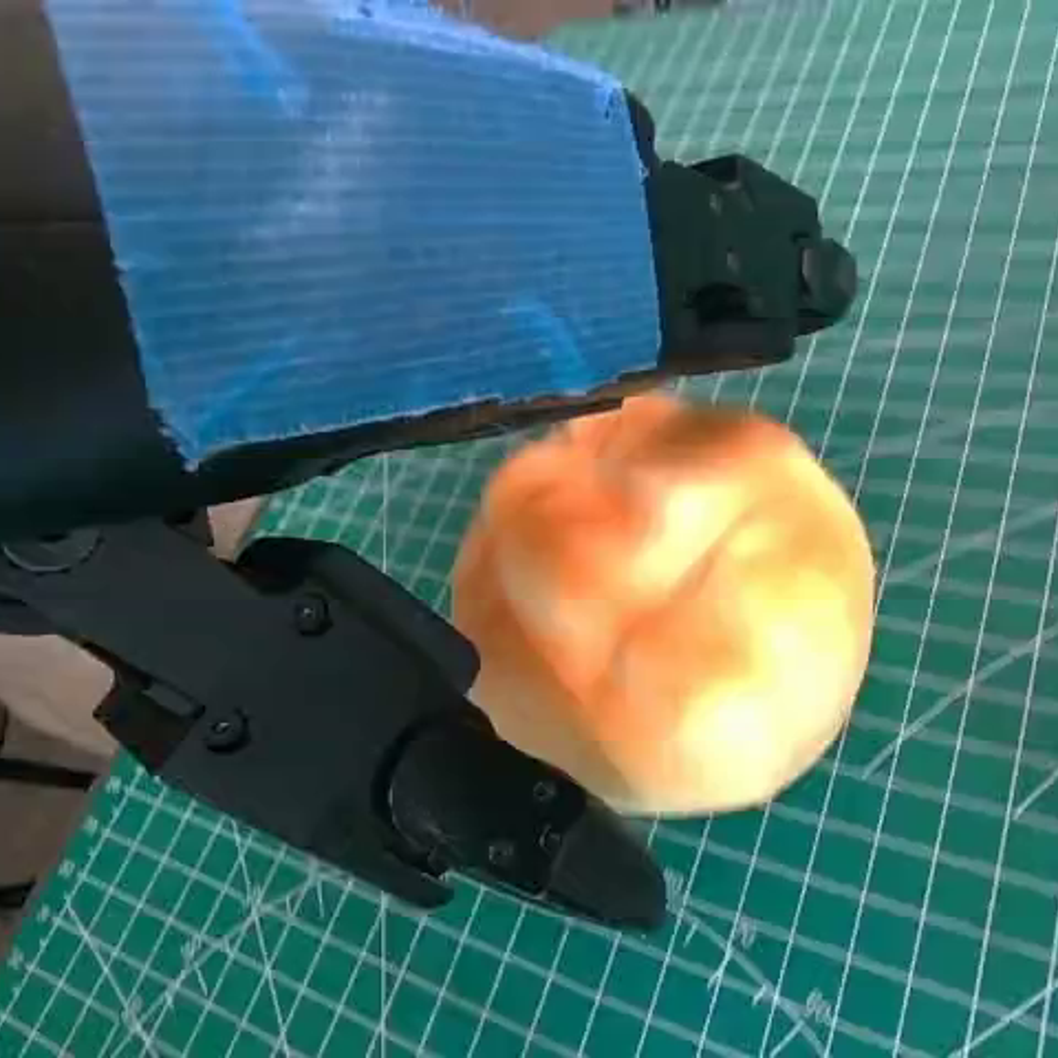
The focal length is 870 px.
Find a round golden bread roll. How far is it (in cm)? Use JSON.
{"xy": [664, 578], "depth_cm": 13.2}
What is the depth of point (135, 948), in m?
0.182
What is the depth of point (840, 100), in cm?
25.3
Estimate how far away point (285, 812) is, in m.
0.080
